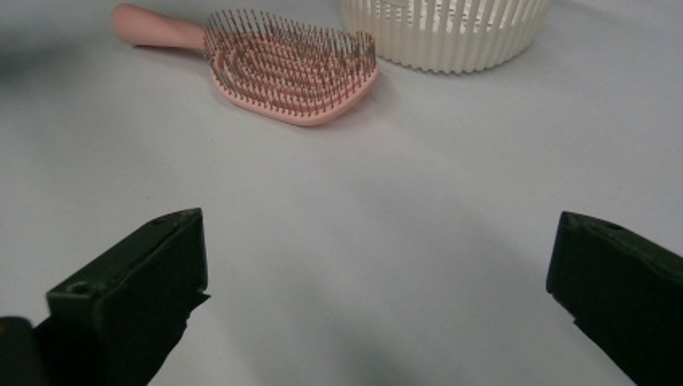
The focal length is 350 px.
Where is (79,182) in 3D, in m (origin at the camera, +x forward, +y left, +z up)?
(0.207, 0.156, 0.006)

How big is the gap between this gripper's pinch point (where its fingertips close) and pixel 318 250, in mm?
60

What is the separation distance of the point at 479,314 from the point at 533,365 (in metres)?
0.025

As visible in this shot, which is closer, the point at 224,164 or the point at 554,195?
the point at 554,195

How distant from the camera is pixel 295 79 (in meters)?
0.225

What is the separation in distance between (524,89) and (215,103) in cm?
20.0

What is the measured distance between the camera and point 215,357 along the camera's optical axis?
0.141 meters

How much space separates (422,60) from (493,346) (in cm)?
17.3

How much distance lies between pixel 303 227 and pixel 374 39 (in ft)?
0.472

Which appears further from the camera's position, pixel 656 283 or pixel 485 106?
pixel 485 106

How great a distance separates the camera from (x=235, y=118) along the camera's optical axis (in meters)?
0.226

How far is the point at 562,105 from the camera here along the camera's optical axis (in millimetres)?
205

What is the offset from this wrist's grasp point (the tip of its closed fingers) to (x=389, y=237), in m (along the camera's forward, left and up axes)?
(0.053, -0.014, -0.014)

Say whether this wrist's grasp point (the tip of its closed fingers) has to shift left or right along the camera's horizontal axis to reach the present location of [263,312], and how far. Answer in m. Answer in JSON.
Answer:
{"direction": "left", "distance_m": 0.042}

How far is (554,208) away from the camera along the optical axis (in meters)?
0.166

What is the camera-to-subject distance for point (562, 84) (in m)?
0.216

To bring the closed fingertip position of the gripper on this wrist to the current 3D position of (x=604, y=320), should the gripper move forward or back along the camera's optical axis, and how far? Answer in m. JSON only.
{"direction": "back", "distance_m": 0.039}

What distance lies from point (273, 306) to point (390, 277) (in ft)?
0.172

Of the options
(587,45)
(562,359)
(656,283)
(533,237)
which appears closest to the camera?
(656,283)

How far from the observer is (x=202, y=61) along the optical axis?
268mm

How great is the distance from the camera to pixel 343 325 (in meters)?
0.144

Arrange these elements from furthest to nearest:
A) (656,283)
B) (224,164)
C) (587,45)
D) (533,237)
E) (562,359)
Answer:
(587,45) > (224,164) > (533,237) > (562,359) > (656,283)

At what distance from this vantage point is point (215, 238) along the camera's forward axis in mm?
174

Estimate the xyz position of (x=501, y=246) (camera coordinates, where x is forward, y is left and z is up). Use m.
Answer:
(0.157, -0.072, -0.024)

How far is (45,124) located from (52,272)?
0.424 feet

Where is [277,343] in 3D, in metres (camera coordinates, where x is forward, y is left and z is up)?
(0.142, 0.026, -0.061)

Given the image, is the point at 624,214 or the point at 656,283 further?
the point at 624,214
